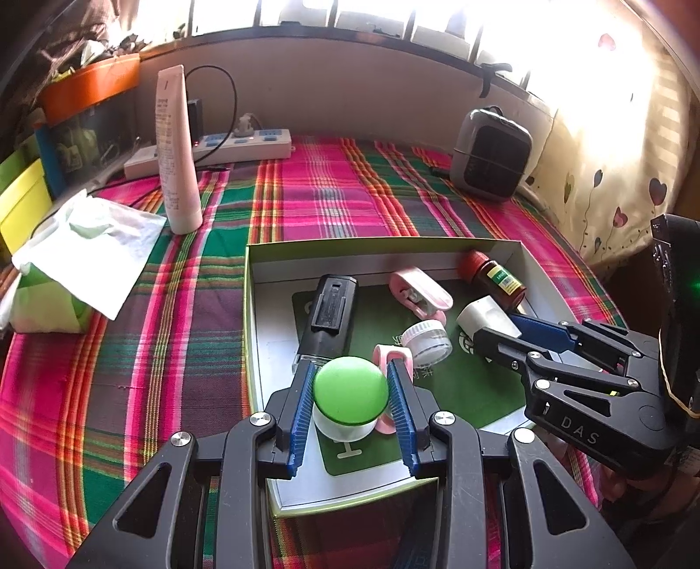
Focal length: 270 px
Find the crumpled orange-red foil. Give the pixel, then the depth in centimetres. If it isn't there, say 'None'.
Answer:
None
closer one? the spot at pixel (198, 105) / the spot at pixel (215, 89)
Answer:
spot at pixel (198, 105)
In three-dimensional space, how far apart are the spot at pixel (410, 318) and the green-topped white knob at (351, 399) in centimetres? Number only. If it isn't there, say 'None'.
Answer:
9.1
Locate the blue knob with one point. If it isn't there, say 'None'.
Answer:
None
